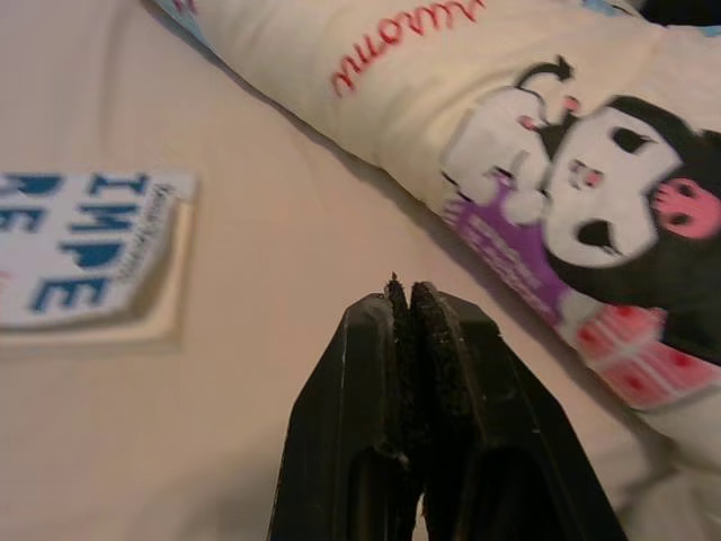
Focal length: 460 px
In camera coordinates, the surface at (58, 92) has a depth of 41.7 cm.
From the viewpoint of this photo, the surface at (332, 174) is 39.6 cm away.
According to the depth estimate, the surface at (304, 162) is 40.0 cm from the camera.
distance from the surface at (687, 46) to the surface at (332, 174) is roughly 30.7 cm
